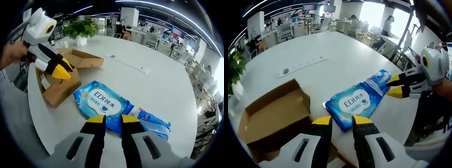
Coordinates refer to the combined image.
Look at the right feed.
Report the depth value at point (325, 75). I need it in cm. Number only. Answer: 33.0
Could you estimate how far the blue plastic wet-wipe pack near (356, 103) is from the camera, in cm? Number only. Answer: 22.7
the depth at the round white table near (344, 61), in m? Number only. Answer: 0.414
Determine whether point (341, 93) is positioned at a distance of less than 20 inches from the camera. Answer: Yes
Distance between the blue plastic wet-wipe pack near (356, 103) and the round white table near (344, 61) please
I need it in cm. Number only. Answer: 26.4
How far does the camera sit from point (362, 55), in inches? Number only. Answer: 19.4
